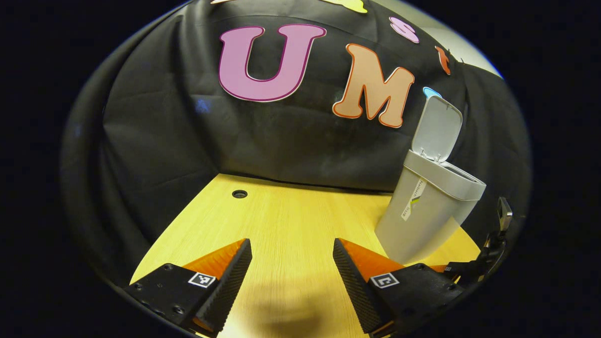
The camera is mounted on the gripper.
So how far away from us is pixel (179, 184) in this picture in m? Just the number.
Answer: 0.454
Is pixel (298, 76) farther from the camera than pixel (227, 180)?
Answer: nope
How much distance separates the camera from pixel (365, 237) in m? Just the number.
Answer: 0.398
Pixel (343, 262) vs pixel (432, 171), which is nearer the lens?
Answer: pixel (343, 262)
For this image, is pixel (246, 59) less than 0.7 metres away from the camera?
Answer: yep
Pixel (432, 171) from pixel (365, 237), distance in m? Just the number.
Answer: 0.283
